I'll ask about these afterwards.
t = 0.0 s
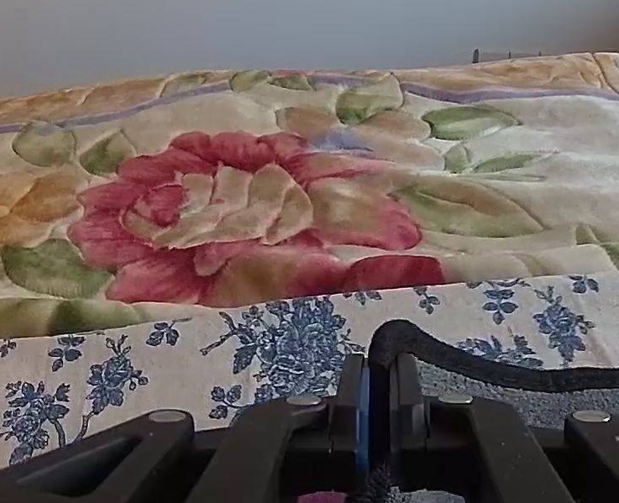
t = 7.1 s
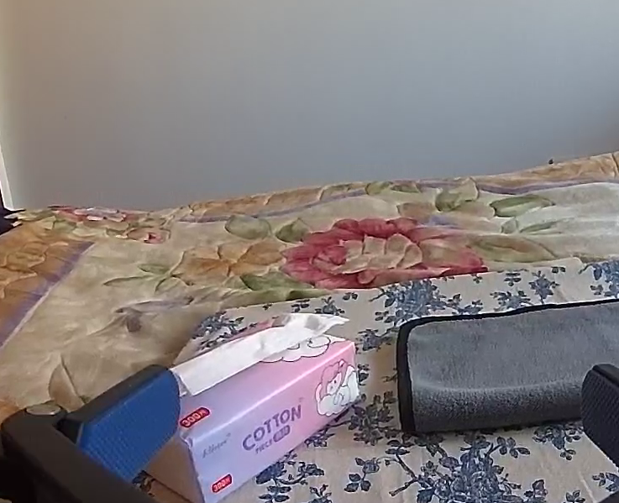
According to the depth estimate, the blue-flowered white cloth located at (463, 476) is 36.6 cm from the camera.
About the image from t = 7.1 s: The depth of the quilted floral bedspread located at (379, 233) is 91.7 cm.
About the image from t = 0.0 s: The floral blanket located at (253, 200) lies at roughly 49.0 cm from the camera.
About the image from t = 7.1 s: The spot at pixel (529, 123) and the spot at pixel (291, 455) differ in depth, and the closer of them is the spot at pixel (291, 455).
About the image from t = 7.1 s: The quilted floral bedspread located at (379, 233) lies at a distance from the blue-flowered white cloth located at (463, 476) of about 57.6 cm.
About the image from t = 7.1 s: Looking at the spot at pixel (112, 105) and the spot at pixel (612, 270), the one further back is the spot at pixel (112, 105).
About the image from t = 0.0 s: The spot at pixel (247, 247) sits 42.2 cm from the camera.
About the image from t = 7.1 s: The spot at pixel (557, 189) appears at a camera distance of 96.2 cm.
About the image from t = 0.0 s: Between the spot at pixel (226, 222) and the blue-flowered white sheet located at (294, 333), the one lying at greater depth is the spot at pixel (226, 222).
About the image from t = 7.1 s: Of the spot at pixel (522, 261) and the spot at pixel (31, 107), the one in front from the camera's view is the spot at pixel (522, 261).
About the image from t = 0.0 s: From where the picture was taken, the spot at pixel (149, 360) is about 29.9 cm away.
